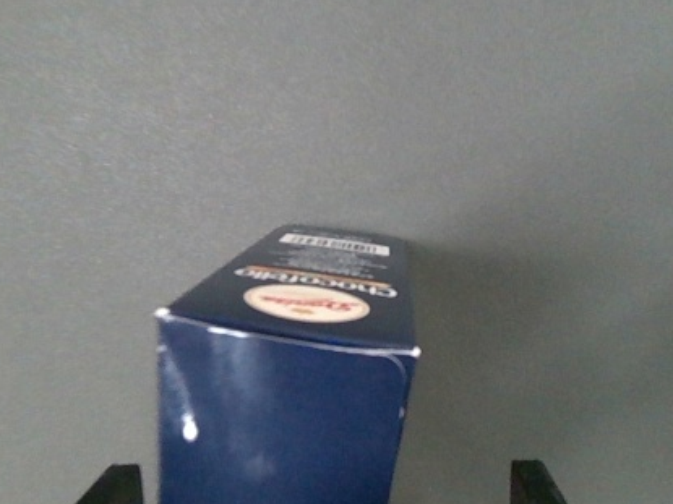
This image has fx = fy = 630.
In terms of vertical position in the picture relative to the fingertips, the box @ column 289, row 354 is further up.
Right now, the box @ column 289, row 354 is 8 centimeters from the gripper tips.
